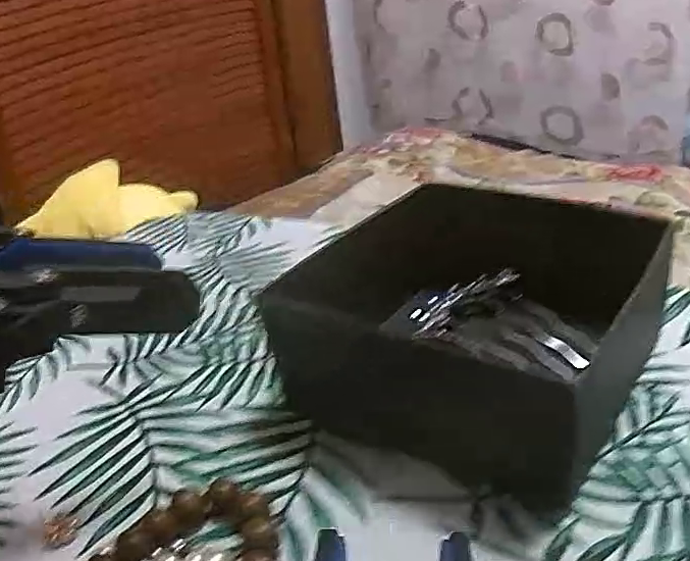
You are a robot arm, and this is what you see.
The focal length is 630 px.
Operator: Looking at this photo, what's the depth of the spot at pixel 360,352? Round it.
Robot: The camera is 8 inches from the spot at pixel 360,352.
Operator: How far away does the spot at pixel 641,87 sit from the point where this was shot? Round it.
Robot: Depth: 72 inches.
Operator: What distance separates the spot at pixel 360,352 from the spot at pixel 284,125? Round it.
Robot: About 53 inches, straight-line.
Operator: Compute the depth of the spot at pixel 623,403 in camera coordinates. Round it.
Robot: It's roughly 9 inches from the lens.
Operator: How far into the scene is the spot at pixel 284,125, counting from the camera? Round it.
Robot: Somewhere near 58 inches.
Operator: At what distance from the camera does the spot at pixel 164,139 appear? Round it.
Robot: Roughly 47 inches from the viewpoint.
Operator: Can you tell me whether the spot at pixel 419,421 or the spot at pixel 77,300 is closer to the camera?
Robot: The spot at pixel 77,300 is nearer the lens.
